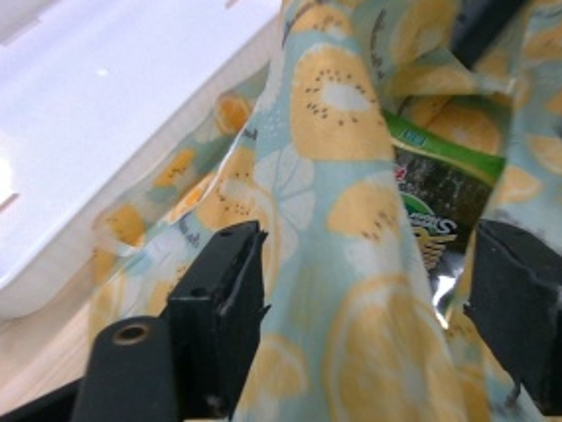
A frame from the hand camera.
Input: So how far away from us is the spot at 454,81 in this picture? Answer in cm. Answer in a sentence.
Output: Looking through the camera, the spot at 454,81 is about 23.0 cm away.
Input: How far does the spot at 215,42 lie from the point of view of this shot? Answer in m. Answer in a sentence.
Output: From the lens, the spot at 215,42 is about 0.319 m away.
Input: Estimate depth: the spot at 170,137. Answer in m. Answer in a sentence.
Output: The range from the camera to the spot at 170,137 is 0.241 m.
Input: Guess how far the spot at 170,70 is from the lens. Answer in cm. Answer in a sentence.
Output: The camera is separated from the spot at 170,70 by 31.0 cm.
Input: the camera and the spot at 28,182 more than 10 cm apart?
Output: yes
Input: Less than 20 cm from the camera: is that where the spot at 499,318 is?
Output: yes
